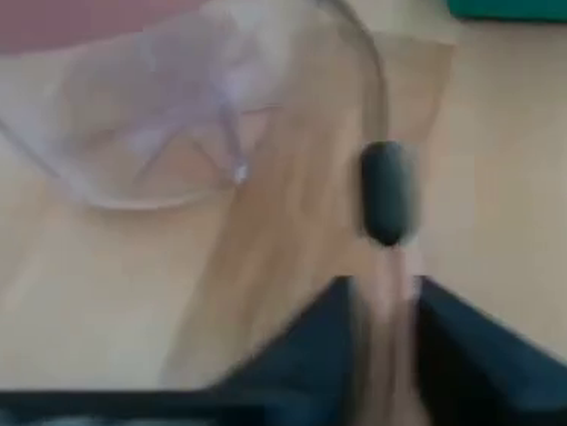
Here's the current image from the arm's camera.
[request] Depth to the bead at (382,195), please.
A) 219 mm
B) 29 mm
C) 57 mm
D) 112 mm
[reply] D
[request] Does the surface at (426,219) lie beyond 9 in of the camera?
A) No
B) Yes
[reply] A
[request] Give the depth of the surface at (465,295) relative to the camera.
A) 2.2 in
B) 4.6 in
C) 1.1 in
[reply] B
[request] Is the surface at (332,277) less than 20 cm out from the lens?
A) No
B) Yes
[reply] B
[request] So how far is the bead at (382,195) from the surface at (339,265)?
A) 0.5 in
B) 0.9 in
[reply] B
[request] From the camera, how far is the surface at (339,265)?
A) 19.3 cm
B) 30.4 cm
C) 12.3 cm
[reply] C
